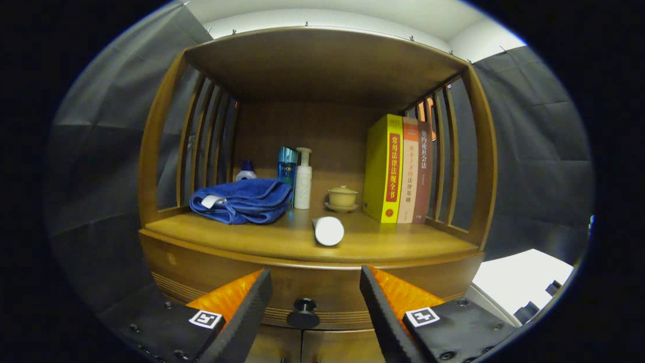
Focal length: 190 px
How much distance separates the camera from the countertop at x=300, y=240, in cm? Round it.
Close to 26 cm.
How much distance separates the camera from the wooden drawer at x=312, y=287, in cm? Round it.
Close to 19 cm.
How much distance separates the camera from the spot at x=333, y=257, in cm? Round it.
Close to 21 cm.
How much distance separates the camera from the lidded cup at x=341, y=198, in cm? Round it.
Close to 49 cm.
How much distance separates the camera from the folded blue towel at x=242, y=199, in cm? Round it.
Close to 32 cm.
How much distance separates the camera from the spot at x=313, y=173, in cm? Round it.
Close to 56 cm.
